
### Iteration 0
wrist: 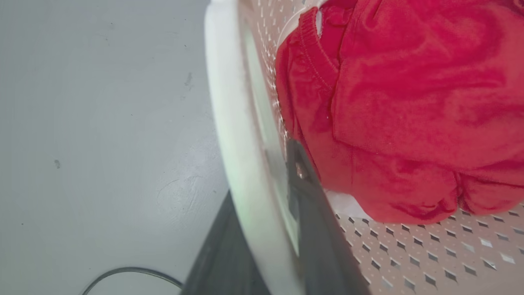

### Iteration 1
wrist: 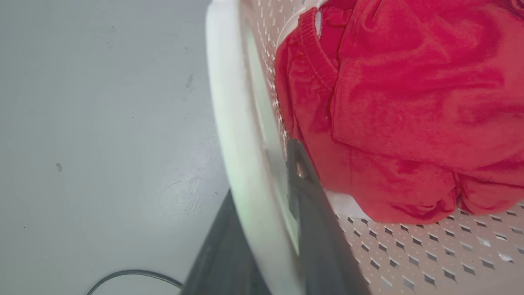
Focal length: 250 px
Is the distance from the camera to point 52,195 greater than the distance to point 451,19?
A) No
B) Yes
B
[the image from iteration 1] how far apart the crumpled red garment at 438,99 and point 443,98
0.4 centimeters
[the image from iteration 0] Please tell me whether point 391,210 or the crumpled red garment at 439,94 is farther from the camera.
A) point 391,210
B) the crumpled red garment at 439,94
A
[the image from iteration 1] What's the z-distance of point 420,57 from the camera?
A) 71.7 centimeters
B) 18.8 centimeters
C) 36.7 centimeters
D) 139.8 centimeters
B
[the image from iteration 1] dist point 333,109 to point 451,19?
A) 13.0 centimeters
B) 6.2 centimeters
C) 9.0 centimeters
A
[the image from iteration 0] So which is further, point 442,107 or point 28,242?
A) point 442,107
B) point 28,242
B
